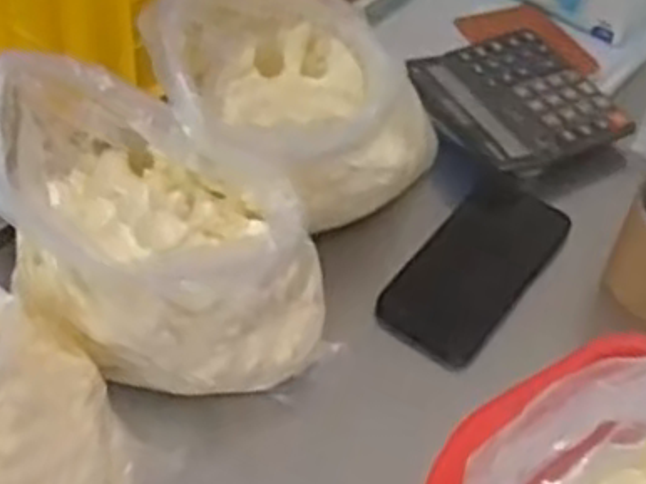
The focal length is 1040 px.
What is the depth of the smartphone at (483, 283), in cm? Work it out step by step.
Opposite edges: (531, 193), (411, 346)
Actual size parallel to the image plane ~ 14.8 cm
Apparent size = sqrt((531 - 411)**2 + (346 - 193)**2) = 194 px
Distance = focal length * actual size / apparent size = 1040 * 14.8 / 194 = 79.3 cm
